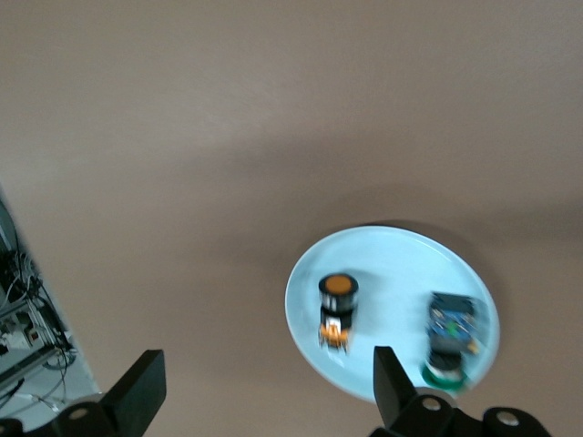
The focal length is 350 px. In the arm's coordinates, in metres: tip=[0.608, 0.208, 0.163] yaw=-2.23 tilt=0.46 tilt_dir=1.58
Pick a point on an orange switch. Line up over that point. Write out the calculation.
Orange switch: pixel (337, 309)
Spot straight below the gripper: (350, 231)
Gap right in the picture ~ -0.002 m
Gap up in the picture ~ -0.061 m
Picture right, in the arm's axes = (cos(yaw), sin(yaw)) = (cos(-2.23), sin(-2.23)) = (-0.612, -0.790)
Picture up, in the arm's axes = (-sin(yaw), cos(yaw)) = (0.790, -0.612)
Move = gap right * picture right + gap up * picture up = -0.002 * (-0.612, -0.790) + (-0.061) * (0.790, -0.612) = (-0.047, 0.039) m
Target = tip + move = (0.608, 0.208) + (-0.047, 0.039) = (0.561, 0.247) m
Distance to move = sqrt((-0.047)**2 + 0.039**2) = 0.061 m
Lined up before moving (within 0.02 m)? 0.061 >= 0.02, so no
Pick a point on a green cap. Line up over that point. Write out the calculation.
Green cap: pixel (444, 381)
Spot straight below the gripper: (350, 231)
Gap right in the picture ~ 0.091 m
Gap up in the picture ~ -0.118 m
Picture right, in the arm's axes = (cos(yaw), sin(yaw)) = (cos(-2.23), sin(-2.23)) = (-0.612, -0.790)
Picture up, in the arm's axes = (-sin(yaw), cos(yaw)) = (0.790, -0.612)
Move = gap right * picture right + gap up * picture up = 0.091 * (-0.612, -0.790) + (-0.118) * (0.790, -0.612) = (-0.149, 0.000) m
Target = tip + move = (0.608, 0.208) + (-0.149, 0.000) = (0.459, 0.208) m
Distance to move = sqrt((-0.149)**2 + 0.000**2) = 0.149 m
Lined up before moving (within 0.02 m)? 0.149 >= 0.02, so no
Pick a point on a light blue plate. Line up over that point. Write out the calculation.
Light blue plate: pixel (392, 264)
Spot straight below the gripper: (350, 231)
Gap right in the picture ~ 0.036 m
Gap up in the picture ~ -0.030 m
Picture right, in the arm's axes = (cos(yaw), sin(yaw)) = (cos(-2.23), sin(-2.23)) = (-0.612, -0.790)
Picture up, in the arm's axes = (-sin(yaw), cos(yaw)) = (0.790, -0.612)
Move = gap right * picture right + gap up * picture up = 0.036 * (-0.612, -0.790) + (-0.030) * (0.790, -0.612) = (-0.046, -0.010) m
Target = tip + move = (0.608, 0.208) + (-0.046, -0.010) = (0.562, 0.198) m
Distance to move = sqrt((-0.046)**2 + (-0.010)**2) = 0.047 m
Lined up before moving (within 0.02 m)? 0.047 >= 0.02, so no
